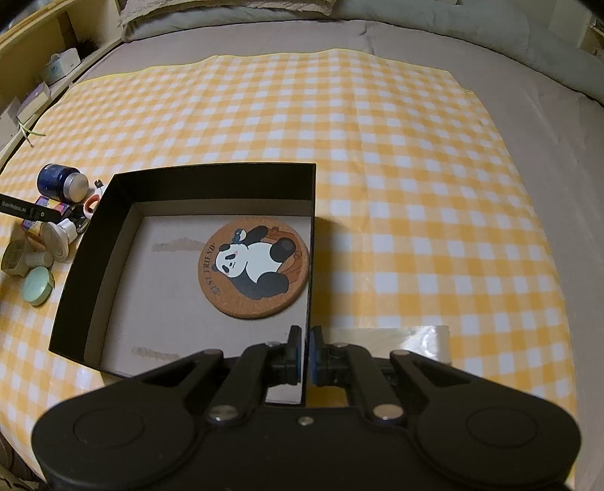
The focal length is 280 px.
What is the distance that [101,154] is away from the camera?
34.0cm

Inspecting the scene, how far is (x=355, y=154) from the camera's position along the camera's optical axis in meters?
0.315

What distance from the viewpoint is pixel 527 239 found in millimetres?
262

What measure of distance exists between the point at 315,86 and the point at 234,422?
18.42 inches

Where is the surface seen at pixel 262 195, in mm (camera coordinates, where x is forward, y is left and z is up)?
(251, 42, 61)

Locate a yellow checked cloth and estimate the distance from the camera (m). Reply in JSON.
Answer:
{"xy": [415, 189], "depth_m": 0.292}

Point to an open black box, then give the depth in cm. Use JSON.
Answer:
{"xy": [98, 242], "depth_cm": 20.6}

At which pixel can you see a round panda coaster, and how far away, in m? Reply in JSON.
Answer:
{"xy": [254, 266], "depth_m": 0.238}

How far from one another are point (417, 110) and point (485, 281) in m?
0.285

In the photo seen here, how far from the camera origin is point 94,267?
0.662 feet

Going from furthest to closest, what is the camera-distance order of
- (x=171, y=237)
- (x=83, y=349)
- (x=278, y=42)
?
1. (x=278, y=42)
2. (x=171, y=237)
3. (x=83, y=349)

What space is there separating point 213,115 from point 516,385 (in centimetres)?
51.4

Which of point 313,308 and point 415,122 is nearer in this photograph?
point 313,308

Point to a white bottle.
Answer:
(57, 242)

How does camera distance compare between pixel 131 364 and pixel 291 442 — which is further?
pixel 131 364

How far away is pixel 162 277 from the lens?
0.797ft

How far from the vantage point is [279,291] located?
228mm

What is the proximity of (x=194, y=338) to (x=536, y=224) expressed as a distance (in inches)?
16.25

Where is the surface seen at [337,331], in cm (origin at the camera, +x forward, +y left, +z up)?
(22.1, -2.3, -5.6)

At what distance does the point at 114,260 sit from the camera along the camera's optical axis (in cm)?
23.2

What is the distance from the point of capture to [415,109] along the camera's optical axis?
14.58 inches

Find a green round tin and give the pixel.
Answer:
(38,285)
